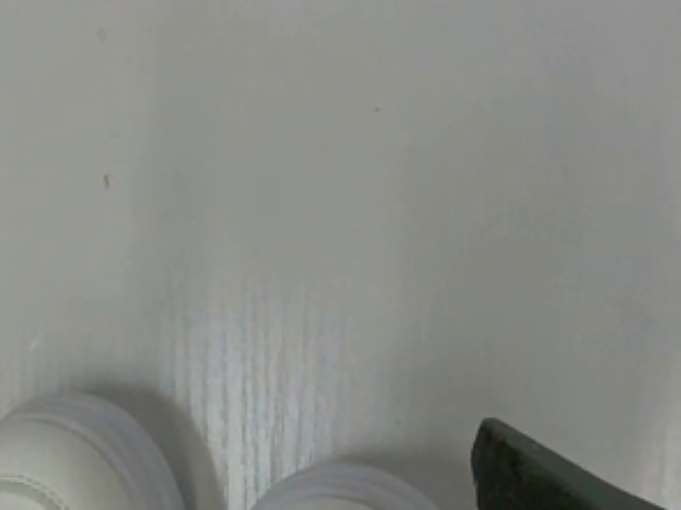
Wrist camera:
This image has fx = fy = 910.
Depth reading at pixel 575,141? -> 25.2 cm.
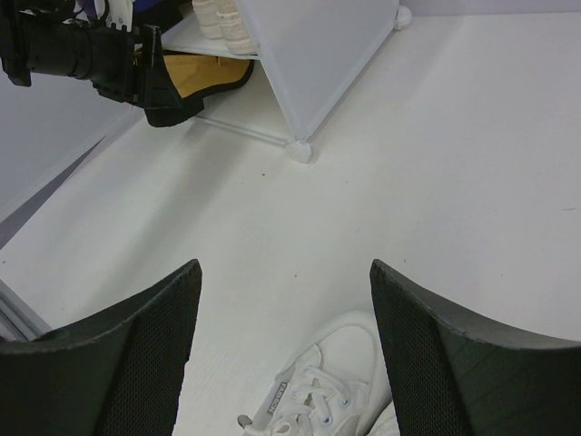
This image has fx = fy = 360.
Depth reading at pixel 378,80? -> 53.7 cm.
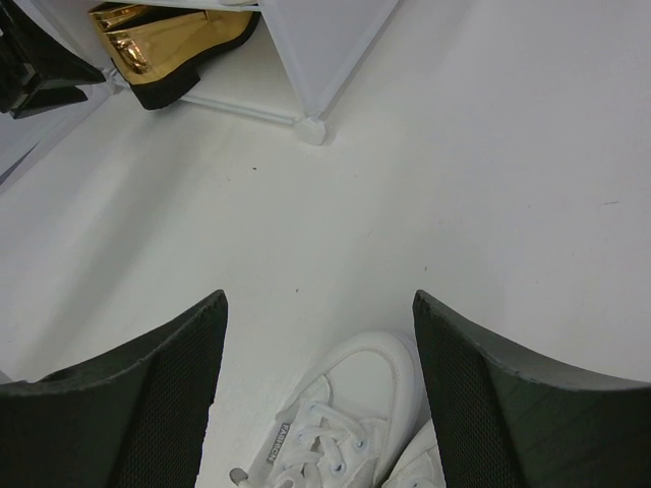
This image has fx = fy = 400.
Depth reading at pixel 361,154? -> 43.4 cm.
